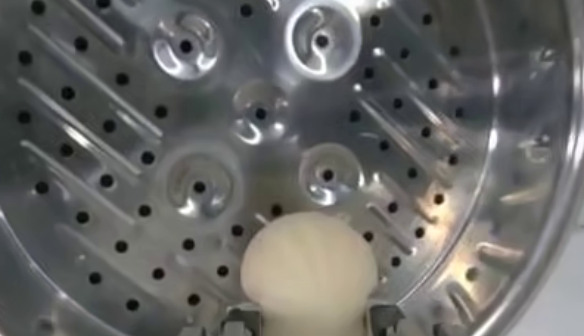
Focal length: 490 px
depth of the perforated tray at x=213, y=130:
0.263 metres
3D distance between the perforated tray at x=213, y=130 and the point at x=505, y=14:
0.164 metres
viewer distance to the point at x=490, y=140:
0.278 metres
the point at x=505, y=14 camera distance:
0.256 metres
range to the point at x=89, y=229:
0.257 metres
